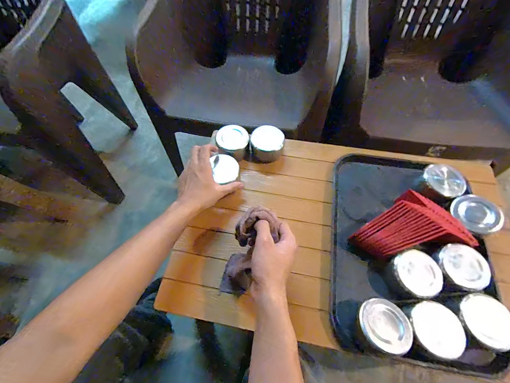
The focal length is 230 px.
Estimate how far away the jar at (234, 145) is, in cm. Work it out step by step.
Edge pixels: (238, 125), (238, 161)
True span ~ 8.9 cm
Span in the image = 161 - 125 = 36 px
Distance = focal length * true span / span in the image = 230 * 8.9 / 36 = 56.9 cm
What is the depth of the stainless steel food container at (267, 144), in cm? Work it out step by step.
Edge pixels: (266, 125), (266, 163)
True span ~ 9.3 cm
Span in the image = 163 - 125 = 38 px
Distance = focal length * true span / span in the image = 230 * 9.3 / 38 = 56.3 cm
